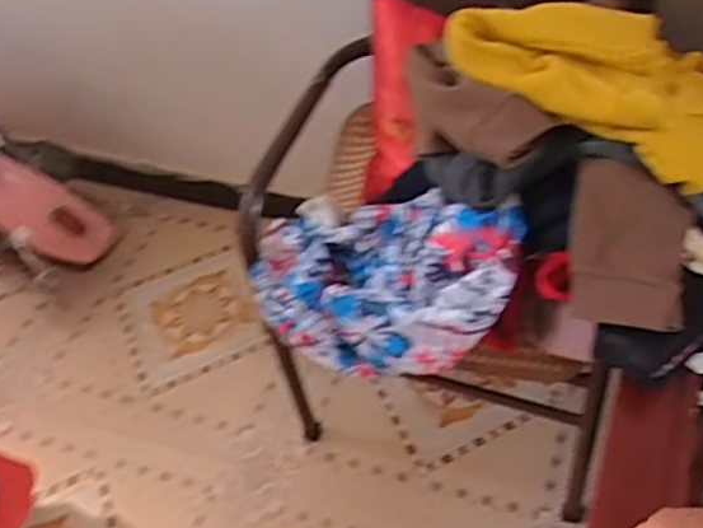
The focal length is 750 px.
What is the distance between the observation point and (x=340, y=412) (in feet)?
4.817

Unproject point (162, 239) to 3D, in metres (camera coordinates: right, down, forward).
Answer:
(-0.417, -0.057, 1.795)

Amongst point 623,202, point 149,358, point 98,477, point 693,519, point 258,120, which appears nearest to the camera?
point 693,519

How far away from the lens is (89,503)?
4.725 feet

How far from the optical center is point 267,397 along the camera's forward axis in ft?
5.019

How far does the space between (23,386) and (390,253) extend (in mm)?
992

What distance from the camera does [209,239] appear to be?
182.5 centimetres

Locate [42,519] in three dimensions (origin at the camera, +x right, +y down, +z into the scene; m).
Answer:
(-0.525, 0.443, 1.428)

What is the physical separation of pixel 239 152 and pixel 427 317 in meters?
1.253

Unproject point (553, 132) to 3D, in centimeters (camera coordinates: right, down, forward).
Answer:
(23.5, -15.3, 84.5)

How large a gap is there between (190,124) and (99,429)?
826mm

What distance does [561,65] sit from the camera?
2.768 ft

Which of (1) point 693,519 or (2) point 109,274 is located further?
(2) point 109,274

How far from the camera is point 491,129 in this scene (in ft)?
2.685

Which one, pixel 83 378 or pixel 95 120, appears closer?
pixel 83 378

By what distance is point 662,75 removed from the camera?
89.4cm

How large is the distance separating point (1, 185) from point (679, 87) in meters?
1.195

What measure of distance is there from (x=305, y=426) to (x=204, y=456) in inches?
7.60

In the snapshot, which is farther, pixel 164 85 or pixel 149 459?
pixel 164 85

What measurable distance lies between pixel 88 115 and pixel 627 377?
64.61 inches

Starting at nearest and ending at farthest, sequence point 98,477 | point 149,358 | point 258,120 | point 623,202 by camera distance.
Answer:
point 623,202, point 98,477, point 149,358, point 258,120

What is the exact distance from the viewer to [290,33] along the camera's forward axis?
158.7 centimetres

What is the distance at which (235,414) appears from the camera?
1520mm
